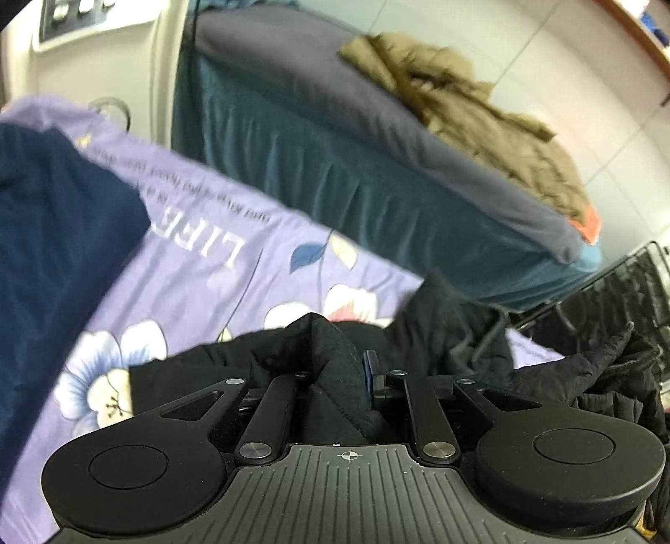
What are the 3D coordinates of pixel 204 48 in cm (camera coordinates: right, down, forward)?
(-39.9, -65.9, 64.1)

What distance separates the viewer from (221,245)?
0.995 ft

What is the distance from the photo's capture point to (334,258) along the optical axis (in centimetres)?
35.7

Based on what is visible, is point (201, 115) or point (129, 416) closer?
point (129, 416)

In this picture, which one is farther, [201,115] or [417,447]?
[201,115]

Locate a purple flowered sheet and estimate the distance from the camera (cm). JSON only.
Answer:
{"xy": [201, 268], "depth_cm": 28.2}

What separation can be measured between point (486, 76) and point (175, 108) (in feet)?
3.814

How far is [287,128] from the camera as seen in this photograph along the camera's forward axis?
0.764m

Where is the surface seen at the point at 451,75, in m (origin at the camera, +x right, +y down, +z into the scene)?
(0.289, -0.548, 0.673)

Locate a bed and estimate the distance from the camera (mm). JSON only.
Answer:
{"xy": [377, 138], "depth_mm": 687}

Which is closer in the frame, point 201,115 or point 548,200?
point 548,200

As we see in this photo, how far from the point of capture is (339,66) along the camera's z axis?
0.695 metres

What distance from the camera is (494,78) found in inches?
37.41

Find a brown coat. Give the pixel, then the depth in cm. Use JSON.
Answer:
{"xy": [473, 109], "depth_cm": 65.4}

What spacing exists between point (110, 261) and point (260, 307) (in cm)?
14.9

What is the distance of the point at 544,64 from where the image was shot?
79.7cm

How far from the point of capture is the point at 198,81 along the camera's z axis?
72.2cm

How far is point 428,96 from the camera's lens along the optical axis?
26.43 inches

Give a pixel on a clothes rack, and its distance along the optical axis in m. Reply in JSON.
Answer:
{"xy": [606, 301], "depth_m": 1.039}

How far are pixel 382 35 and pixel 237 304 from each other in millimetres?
916

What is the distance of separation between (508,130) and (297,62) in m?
0.560
